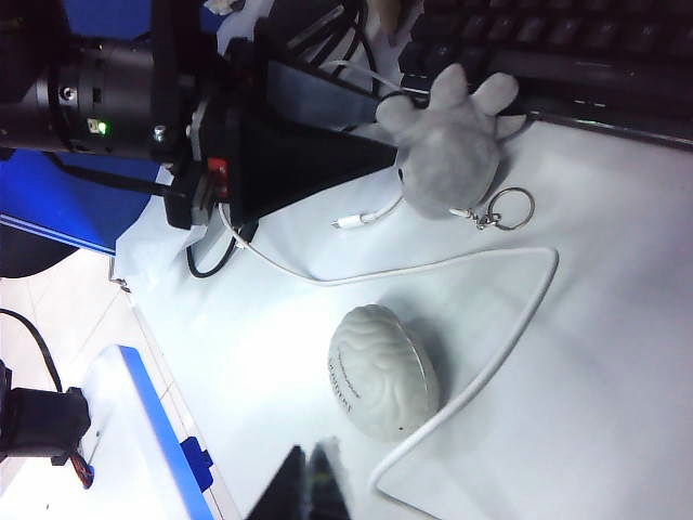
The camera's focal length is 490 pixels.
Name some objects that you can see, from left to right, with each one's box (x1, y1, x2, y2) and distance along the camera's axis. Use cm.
white usb cable: [331, 195, 403, 230], 33.7 cm
gray plush keychain: [356, 64, 526, 219], 24.8 cm
black keyboard: [400, 0, 693, 147], 22.8 cm

